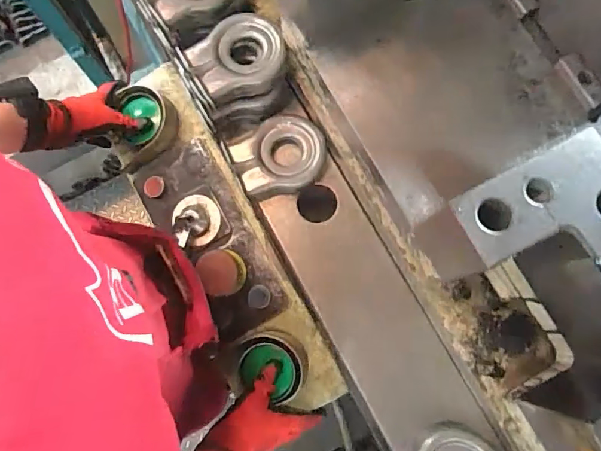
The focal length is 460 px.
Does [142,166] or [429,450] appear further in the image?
[142,166]

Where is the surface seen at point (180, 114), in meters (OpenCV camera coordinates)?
(-0.161, -0.150, 0.619)

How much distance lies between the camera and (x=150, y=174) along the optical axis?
62.5cm

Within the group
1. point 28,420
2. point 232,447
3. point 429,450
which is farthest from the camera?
point 429,450

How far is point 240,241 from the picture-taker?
1.942ft

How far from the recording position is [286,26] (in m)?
0.503

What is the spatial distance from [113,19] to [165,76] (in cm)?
106.9

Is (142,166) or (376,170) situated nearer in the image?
(376,170)

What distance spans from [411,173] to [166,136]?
1.074 feet

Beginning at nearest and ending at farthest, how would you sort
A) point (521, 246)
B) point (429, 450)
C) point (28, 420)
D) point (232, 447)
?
point (28, 420), point (521, 246), point (232, 447), point (429, 450)

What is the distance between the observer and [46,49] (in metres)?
1.025

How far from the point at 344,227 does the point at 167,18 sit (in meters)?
0.327

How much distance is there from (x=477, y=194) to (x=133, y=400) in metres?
0.282

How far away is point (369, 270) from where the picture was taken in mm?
586

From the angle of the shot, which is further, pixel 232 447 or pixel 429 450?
pixel 429 450

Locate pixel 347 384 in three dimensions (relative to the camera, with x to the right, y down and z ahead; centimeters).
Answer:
(5.6, 19.1, 56.5)

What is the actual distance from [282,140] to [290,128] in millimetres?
28

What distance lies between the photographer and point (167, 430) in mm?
288

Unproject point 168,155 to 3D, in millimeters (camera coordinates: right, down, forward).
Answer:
(-177, -94, 614)

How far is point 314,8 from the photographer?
53.8 cm

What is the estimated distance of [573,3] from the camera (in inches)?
18.86

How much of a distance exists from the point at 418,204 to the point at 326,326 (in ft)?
0.651

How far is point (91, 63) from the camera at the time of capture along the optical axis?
0.871m
